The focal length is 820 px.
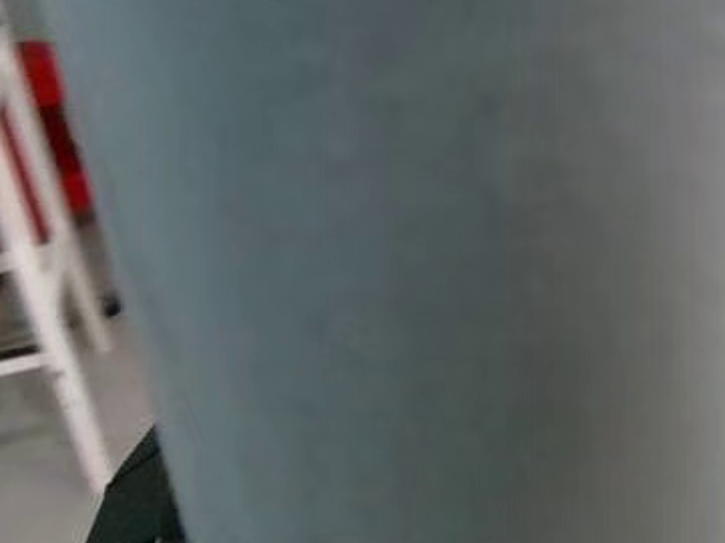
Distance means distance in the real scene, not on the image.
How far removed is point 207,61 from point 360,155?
1.1 cm

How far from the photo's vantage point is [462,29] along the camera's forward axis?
4.5 centimetres

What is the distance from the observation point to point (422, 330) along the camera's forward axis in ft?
0.177

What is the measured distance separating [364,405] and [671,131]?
0.090 feet

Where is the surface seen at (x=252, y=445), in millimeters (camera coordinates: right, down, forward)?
(-8, 13, 63)

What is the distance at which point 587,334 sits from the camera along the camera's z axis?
54 mm

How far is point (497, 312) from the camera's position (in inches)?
2.07

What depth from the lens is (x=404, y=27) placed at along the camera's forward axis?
4.6 cm

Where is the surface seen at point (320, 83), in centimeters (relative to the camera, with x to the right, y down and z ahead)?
(-0.2, -1.1, 4.8)

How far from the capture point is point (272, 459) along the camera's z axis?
2.47 inches

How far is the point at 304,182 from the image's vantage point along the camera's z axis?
0.051 m

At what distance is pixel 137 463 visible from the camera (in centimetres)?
8.6

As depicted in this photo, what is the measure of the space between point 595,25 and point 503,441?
0.096ft

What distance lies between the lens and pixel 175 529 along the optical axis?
0.232 feet

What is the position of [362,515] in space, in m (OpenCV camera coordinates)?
(0.000, 0.019, 0.063)

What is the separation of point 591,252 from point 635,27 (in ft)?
0.046

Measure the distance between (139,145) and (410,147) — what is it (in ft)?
0.065

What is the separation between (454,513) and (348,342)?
1.7 centimetres
